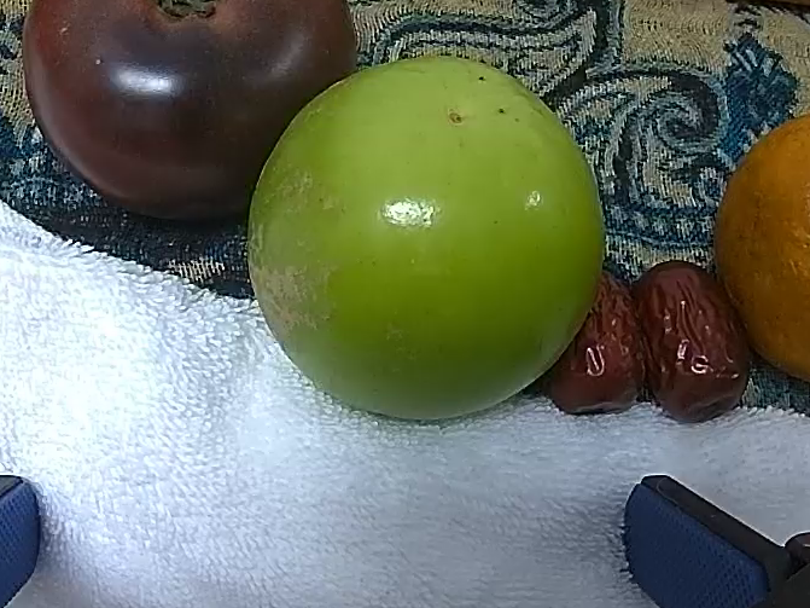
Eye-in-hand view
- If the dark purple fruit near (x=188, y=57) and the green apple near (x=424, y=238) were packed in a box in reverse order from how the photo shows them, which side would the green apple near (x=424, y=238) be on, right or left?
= left
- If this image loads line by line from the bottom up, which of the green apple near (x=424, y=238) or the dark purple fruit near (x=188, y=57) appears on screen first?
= the green apple
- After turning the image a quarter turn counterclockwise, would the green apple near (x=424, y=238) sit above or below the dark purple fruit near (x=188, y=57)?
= above
